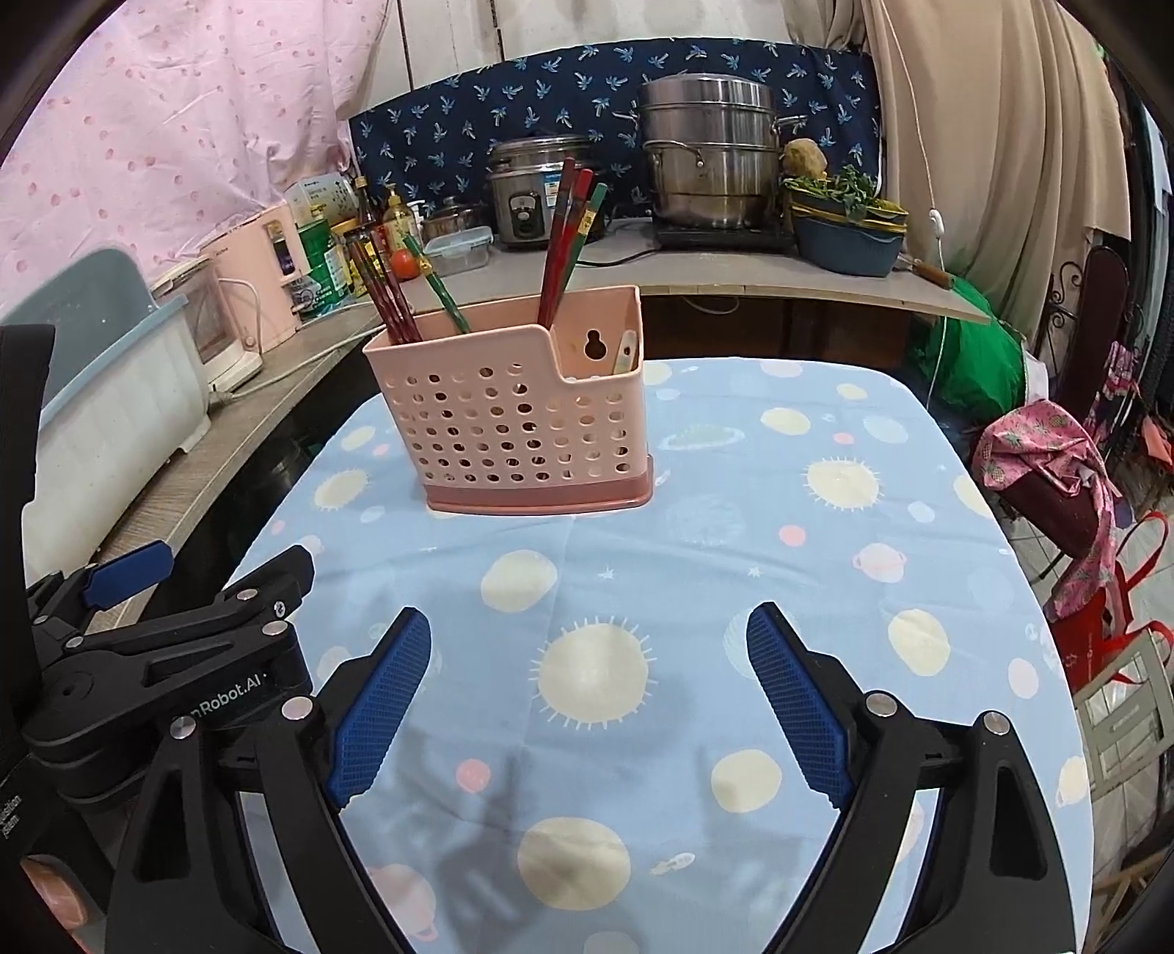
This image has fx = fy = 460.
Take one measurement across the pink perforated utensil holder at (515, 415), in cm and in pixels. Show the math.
Real span ~ 15.9 cm
Edges: (499, 300), (522, 514)
Span in the image = sqrt((522 - 499)**2 + (514 - 300)**2) = 215 px
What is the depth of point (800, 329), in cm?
75.5
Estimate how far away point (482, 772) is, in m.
0.201
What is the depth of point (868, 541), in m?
0.272
